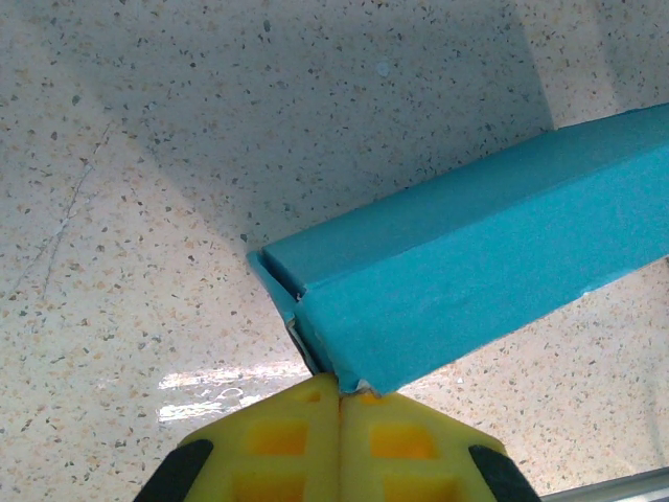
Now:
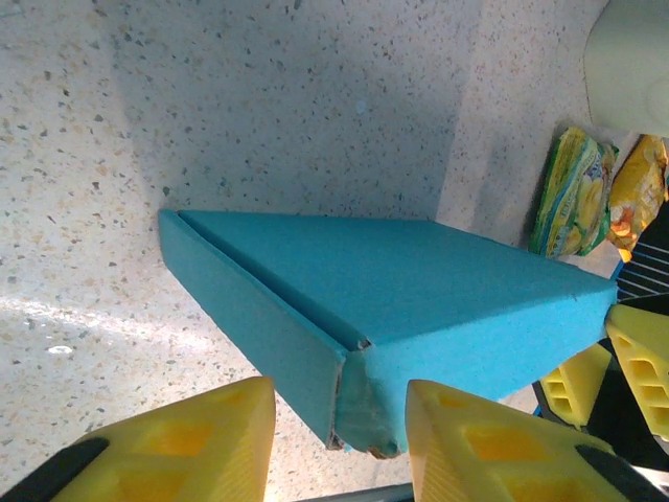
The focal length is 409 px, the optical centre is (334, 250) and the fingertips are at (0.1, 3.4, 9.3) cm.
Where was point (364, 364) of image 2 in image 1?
[305, 313]
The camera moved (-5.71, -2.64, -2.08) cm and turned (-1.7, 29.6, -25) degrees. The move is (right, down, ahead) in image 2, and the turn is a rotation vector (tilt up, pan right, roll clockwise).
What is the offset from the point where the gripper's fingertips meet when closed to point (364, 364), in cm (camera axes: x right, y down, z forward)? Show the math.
In image 1: (305, 313)
Lens distortion: small
With the camera's turn undone = (305, 313) rotated by (1.7, -29.6, 25) degrees = (41, 238)
Disparity in x = 41 - 364 = -323 px
Pixels from centre = 41 - 334 = -293 px
Depth = (focal length * move right - pixels from centre * move ahead) / disparity = (409 * (-5.71) - (-293) * (-2.08)) / (-323) = (-2335.39 - 609.44) / (-323) = -2944.83 / (-323) = 9.1 cm
Right of the camera = (x - centre x) * depth / focal length = (364 - 334) * 9.1 / 409 = 0.7 cm
Down from the camera = (y - centre y) * depth / focal length = (364 - 250) * 9.1 / 409 = 2.5 cm
From the fingertips = (right, down, depth) - fingertips = (0.7, 2.5, 9.1) - (0.1, 3.4, 9.3) = (0.6, -0.9, -0.2) cm
Would the fingertips close on that exact spot? yes
